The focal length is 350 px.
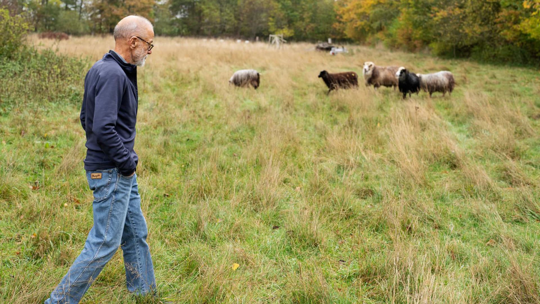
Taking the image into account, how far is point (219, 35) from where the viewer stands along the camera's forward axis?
54.1m

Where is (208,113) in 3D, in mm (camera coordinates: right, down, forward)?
(-1532, -969, 8781)

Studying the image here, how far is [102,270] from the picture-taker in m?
2.91

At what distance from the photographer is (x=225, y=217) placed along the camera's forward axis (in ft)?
13.0

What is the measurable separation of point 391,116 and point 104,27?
4175 centimetres

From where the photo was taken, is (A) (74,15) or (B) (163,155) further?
(A) (74,15)

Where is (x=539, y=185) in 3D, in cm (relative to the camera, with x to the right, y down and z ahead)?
(377, 47, 490)

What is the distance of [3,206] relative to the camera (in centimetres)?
391

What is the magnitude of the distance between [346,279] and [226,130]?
483 cm

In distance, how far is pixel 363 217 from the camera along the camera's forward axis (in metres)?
4.12

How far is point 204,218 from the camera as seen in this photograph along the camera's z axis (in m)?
3.81

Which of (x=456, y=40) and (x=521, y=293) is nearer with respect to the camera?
(x=521, y=293)

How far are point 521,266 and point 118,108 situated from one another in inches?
131

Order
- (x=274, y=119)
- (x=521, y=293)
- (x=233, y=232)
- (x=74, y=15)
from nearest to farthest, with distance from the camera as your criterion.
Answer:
(x=521, y=293) → (x=233, y=232) → (x=274, y=119) → (x=74, y=15)

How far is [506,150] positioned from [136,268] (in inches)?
251

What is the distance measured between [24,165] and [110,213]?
3725mm

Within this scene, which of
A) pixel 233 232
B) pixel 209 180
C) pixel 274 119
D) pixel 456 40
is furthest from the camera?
pixel 456 40

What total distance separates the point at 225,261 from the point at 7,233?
7.31 ft

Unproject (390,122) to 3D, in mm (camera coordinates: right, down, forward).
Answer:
(2770, -680, 8039)

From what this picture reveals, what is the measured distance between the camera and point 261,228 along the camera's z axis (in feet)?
12.6

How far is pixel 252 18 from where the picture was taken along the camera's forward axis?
190ft

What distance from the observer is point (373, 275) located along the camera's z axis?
3078 millimetres
